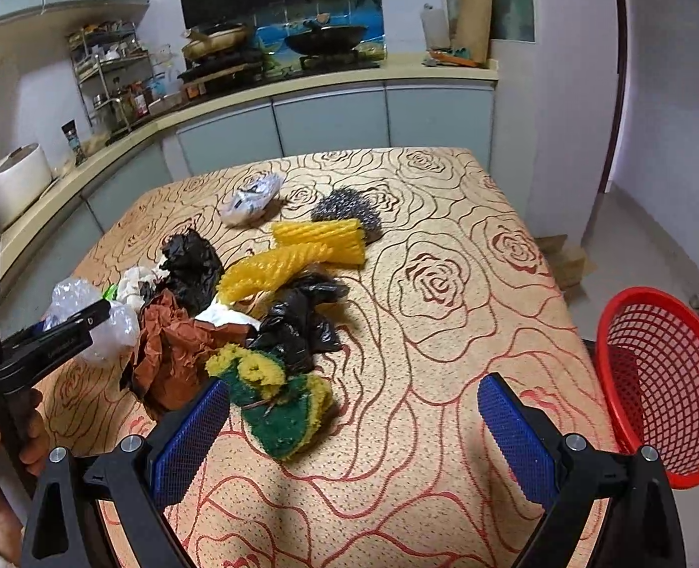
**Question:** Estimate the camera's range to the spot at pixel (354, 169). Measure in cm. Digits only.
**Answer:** 43.3

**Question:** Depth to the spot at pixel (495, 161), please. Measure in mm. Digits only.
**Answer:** 973

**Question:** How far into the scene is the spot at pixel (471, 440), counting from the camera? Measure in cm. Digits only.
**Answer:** 15.1

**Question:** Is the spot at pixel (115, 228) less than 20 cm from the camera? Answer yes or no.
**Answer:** No

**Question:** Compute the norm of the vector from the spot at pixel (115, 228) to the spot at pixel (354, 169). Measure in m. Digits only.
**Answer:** 0.445

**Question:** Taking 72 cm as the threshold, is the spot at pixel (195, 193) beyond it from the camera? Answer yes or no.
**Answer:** No

